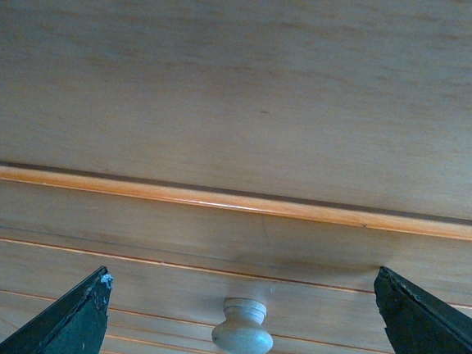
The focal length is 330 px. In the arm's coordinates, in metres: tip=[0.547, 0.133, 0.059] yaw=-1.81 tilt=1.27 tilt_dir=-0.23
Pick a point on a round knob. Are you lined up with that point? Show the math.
Round knob: at (241, 336)
Going straight down, the gripper lands at: (236, 273)
Offset right in the picture ≈ 0.003 m
Offset up in the picture ≈ -0.005 m
Picture right, in the arm's axes = (cos(yaw), sin(yaw)) = (cos(-1.81), sin(-1.81)) = (-0.237, -0.972)
Picture up, in the arm's axes = (-sin(yaw), cos(yaw)) = (0.972, -0.237)
Move = offset right × picture right + offset up × picture up = 0.003 × (-0.237, -0.972) + (-0.005) × (0.972, -0.237) = (-0.006, -0.002) m
Goal = tip + move = (0.547, 0.133) + (-0.006, -0.002) = (0.541, 0.131) m
Length of the move = √((-0.006)² + (-0.002)²) = 0.006 m
Lined up (within 0.02 m)? 0.006 < 0.02, so yes
